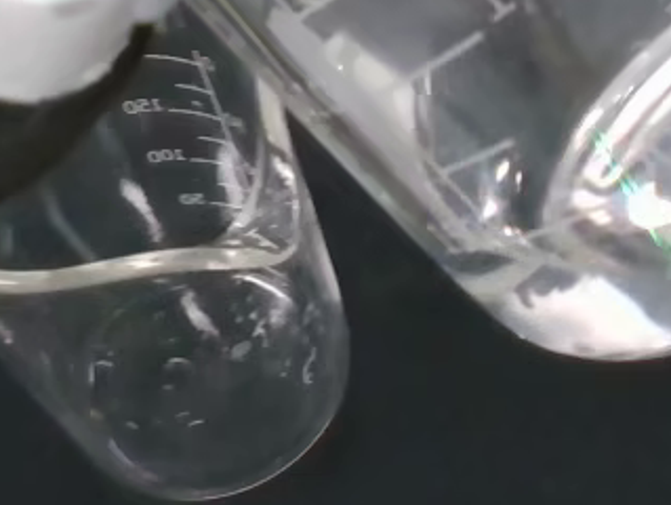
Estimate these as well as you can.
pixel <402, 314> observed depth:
290 mm
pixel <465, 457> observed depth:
271 mm
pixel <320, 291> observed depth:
293 mm
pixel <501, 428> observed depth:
274 mm
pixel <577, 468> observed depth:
267 mm
